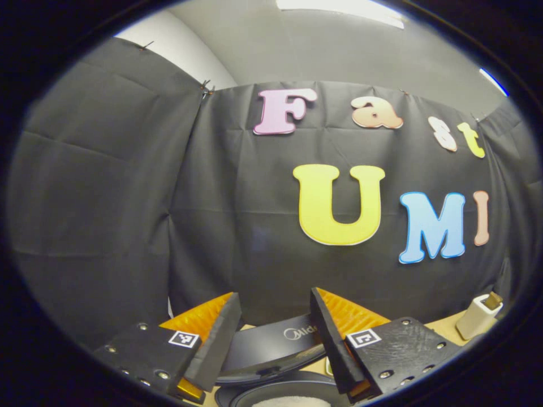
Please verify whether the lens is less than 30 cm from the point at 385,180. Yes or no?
no
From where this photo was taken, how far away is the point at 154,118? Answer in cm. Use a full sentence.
The point at 154,118 appears at a camera distance of 61 cm.
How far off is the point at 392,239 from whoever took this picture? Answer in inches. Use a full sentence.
The estimated depth of the point at 392,239 from the camera is 21 in.
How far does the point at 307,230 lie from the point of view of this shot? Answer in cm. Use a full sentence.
In camera coordinates, the point at 307,230 has a depth of 60 cm.
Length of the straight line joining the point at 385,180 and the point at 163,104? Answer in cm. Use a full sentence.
The direct distance between the point at 385,180 and the point at 163,104 works out to 106 cm.
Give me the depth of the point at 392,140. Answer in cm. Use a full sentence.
The z-distance from the camera to the point at 392,140 is 61 cm.
